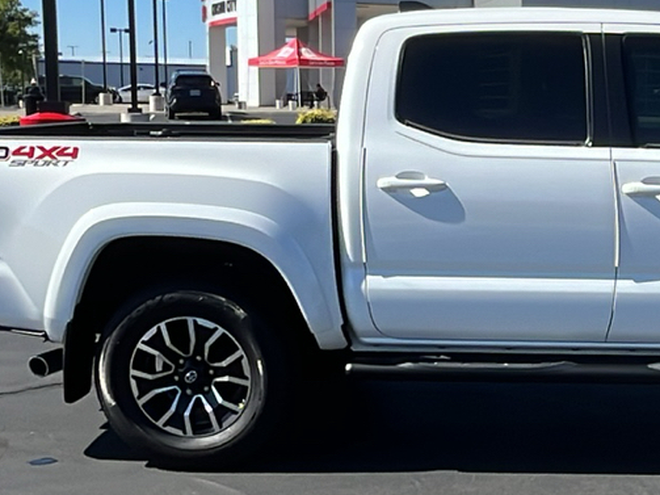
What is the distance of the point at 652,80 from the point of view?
5546 millimetres

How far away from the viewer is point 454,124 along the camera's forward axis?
5.64 metres

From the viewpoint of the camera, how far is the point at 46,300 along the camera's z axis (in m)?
5.89

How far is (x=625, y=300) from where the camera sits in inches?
213

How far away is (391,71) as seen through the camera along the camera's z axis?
5.78 metres

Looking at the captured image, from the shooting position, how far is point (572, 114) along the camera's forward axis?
5581 mm

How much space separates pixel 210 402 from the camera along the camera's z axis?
19.3 feet

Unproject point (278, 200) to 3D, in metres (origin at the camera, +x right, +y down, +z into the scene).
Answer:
(-0.20, -0.19, 5.65)

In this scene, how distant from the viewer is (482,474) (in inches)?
223

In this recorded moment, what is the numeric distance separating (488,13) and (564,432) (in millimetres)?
1987

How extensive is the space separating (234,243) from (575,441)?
1814 millimetres

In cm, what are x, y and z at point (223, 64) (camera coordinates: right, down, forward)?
(-523, -928, 7159)

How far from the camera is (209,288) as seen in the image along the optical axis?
5.88 metres

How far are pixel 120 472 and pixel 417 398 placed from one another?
177cm

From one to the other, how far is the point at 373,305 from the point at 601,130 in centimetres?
119

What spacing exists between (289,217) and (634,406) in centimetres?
225

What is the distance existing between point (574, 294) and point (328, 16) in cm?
5090

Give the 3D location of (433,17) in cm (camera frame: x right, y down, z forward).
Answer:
(45, -98, 586)
